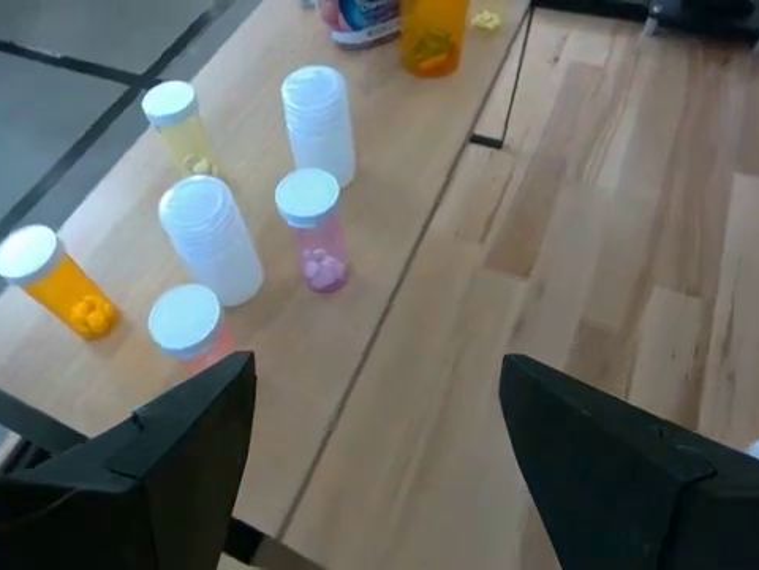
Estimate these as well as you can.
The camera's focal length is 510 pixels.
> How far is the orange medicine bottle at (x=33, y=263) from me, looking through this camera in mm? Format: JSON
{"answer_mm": 209}
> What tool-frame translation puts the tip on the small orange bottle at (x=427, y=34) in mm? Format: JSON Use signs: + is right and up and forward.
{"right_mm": 41, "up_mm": 95, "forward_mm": 249}
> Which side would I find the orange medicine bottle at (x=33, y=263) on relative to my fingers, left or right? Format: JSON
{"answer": "left"}
